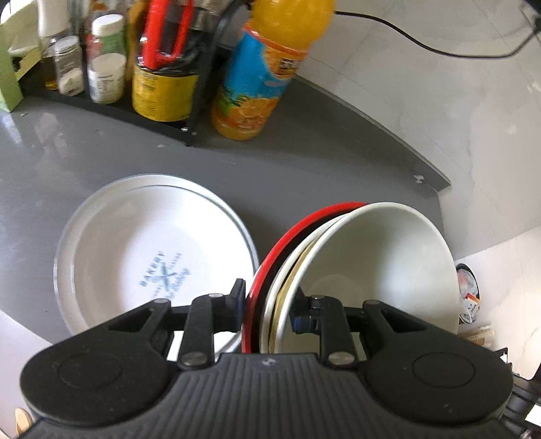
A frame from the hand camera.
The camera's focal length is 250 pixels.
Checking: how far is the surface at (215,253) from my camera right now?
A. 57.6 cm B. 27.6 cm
B
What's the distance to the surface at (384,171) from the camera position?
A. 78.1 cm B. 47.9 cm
B
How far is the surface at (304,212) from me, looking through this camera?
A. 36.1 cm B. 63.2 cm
A
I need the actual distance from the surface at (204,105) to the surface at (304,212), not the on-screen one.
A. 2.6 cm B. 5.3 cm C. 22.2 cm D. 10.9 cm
C
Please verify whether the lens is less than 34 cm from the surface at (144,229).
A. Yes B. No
A
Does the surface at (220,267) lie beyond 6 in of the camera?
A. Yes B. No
A
